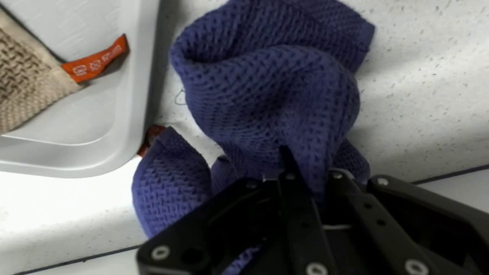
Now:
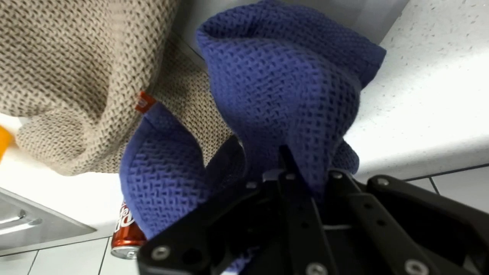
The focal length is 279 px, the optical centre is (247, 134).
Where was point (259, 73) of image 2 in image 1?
moved
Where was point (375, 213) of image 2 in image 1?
on the gripper
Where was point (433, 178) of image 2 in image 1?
hidden
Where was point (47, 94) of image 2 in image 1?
out of view
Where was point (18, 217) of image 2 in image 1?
out of view
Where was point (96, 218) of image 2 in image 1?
out of view
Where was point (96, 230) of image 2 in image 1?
out of view
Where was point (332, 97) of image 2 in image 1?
moved
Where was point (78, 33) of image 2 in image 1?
out of view
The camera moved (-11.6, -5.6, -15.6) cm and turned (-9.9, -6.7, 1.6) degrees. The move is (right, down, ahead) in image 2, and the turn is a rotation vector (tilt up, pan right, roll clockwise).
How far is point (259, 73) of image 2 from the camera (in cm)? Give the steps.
Match in image 1: it moved, so can't triangulate
Depth by eye ≈ 14.3 cm
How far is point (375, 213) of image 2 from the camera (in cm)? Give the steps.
Match in image 1: it moves with the camera, so can't triangulate
Depth by eye ≈ 9.2 cm
